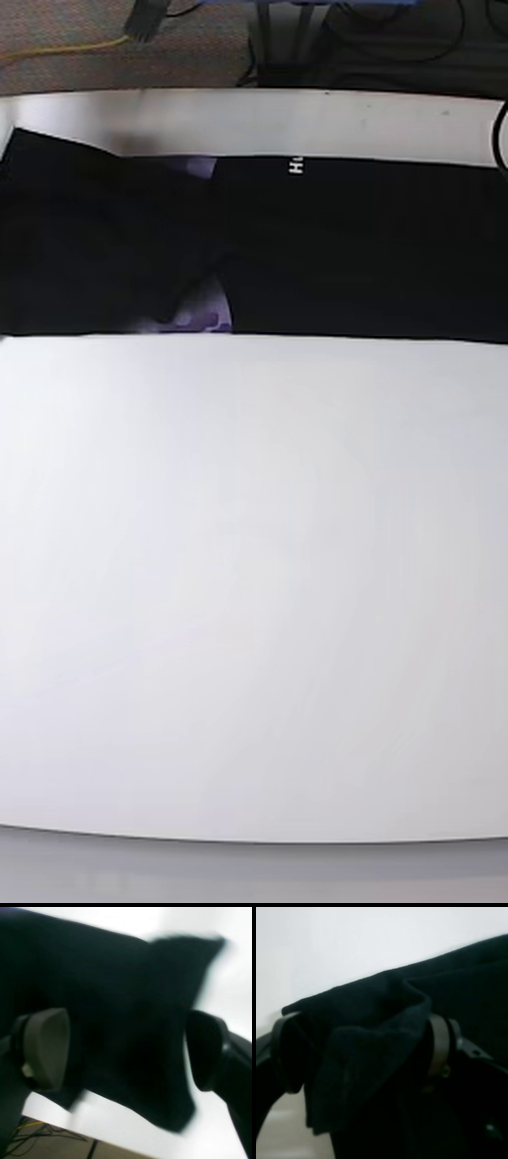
The T-shirt located at column 504, row 994 is at a depth of 5 in.
Seen from the camera, the surface at column 349, row 928 lies at a depth of 5 in.
The distance between the lens and the surface at column 474, row 1007 is 5 in.
distance from the surface at column 474, row 1007 to the surface at column 387, row 925 is roughly 3 in
The z-distance from the camera to the surface at column 357, row 930 is 5 in.
